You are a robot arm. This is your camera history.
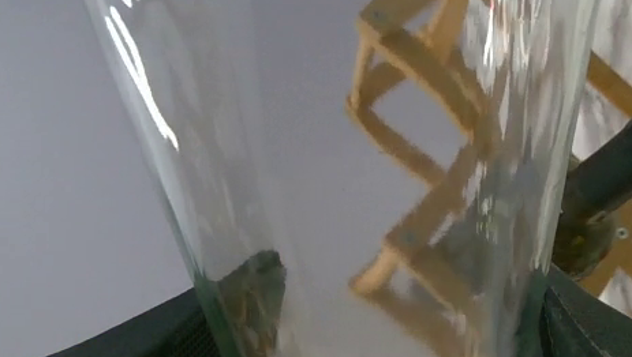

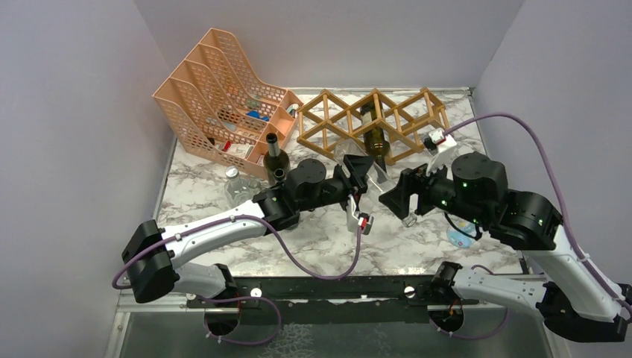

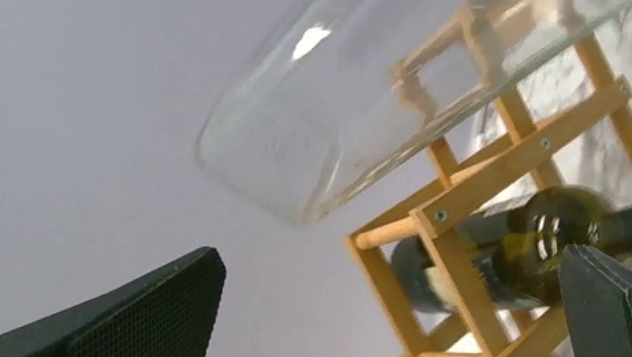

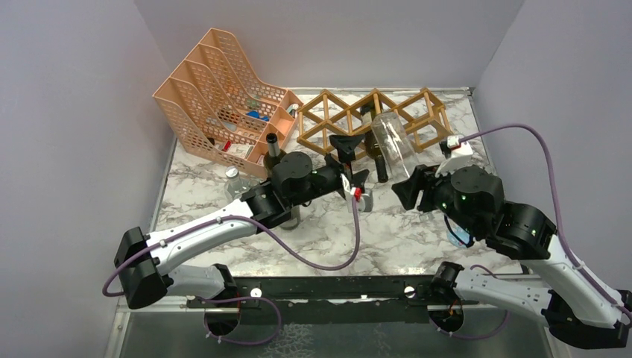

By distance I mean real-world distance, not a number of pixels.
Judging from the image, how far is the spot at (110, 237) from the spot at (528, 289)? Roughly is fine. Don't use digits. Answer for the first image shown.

twenty-five inches

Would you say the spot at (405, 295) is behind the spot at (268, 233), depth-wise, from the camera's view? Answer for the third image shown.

no

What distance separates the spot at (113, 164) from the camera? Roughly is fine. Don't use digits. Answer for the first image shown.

twenty-nine inches

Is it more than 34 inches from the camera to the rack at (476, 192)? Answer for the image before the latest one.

no

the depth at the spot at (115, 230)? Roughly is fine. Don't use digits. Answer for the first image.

twenty-eight inches

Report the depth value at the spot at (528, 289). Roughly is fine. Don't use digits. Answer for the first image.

four inches

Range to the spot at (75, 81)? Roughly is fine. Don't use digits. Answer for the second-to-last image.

twenty-six inches

